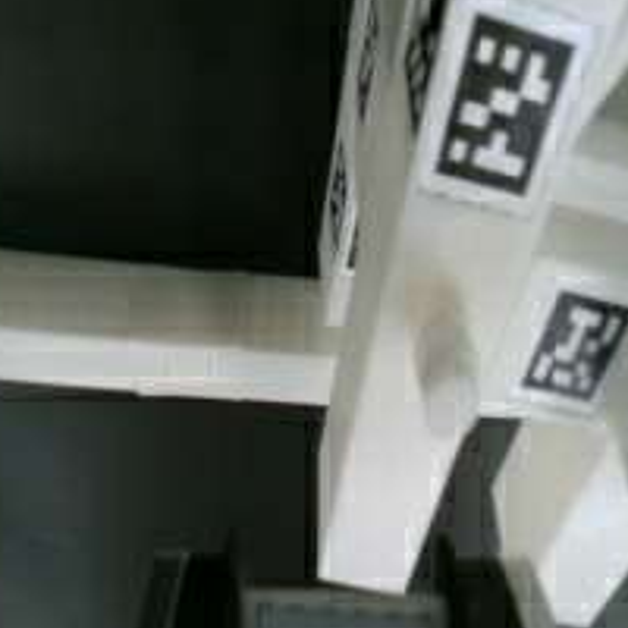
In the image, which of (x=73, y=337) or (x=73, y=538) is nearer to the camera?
(x=73, y=337)

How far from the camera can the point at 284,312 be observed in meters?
0.244

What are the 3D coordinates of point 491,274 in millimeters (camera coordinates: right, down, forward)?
(41, -5, 114)

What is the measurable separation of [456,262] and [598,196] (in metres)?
0.034

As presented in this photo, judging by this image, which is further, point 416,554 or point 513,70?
point 416,554

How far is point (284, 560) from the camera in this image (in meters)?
0.369

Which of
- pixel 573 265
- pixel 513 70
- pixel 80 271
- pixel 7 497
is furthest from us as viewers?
pixel 7 497

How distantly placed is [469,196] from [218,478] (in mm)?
253

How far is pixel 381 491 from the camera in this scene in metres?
0.150

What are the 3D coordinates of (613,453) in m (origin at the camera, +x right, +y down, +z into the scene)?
(0.085, 0.022, 0.142)

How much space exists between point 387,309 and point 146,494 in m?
0.260

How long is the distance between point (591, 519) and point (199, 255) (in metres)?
0.179

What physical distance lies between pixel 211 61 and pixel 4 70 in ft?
0.287

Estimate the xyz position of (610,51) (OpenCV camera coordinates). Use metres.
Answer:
(0.061, -0.030, 0.103)

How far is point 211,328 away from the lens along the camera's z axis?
237mm

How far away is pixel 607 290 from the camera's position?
0.385 ft

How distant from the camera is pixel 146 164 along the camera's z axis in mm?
227

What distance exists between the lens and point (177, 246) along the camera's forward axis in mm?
246

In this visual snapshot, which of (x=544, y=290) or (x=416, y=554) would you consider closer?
(x=544, y=290)

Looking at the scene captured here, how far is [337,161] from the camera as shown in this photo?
0.211m

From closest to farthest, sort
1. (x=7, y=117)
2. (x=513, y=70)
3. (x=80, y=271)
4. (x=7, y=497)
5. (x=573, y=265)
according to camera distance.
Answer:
(x=513, y=70)
(x=573, y=265)
(x=7, y=117)
(x=80, y=271)
(x=7, y=497)

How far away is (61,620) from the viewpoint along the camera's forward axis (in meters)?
0.407

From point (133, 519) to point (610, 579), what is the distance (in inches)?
11.36
